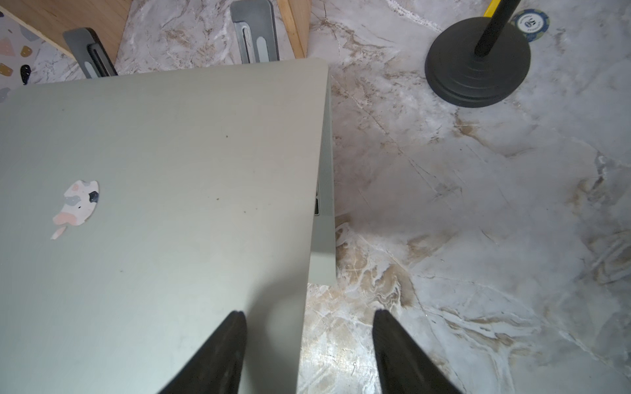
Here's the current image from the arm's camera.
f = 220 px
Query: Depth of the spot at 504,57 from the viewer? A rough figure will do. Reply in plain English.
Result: It's 26 cm away.
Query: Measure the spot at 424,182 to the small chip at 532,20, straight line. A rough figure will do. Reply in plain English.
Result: Approximately 23 cm.
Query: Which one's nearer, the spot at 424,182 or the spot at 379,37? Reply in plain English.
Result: Should be the spot at 424,182.
